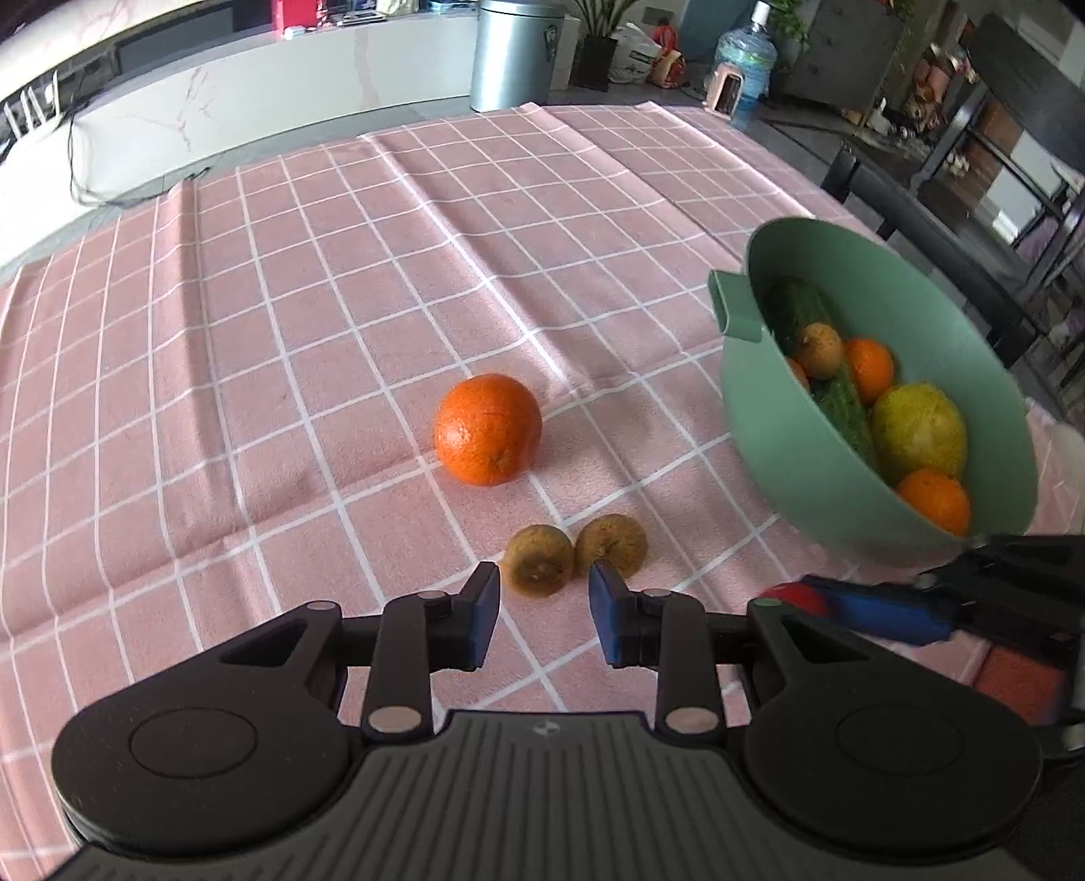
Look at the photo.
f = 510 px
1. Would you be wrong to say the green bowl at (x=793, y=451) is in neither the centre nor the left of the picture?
no
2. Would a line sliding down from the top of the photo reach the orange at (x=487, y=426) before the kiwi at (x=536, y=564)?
yes
